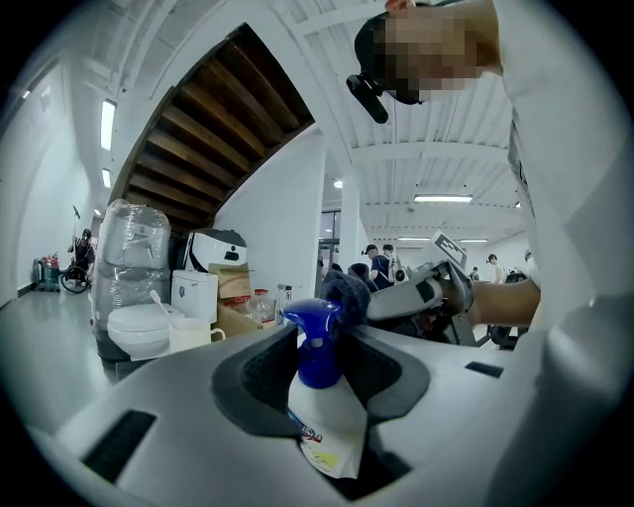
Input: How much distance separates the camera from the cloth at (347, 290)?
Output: approximately 0.11 meters
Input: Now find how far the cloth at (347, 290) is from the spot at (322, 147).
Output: approximately 1.84 meters
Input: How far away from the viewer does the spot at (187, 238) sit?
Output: approximately 1.16 meters
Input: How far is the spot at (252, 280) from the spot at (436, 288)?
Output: approximately 1.62 meters
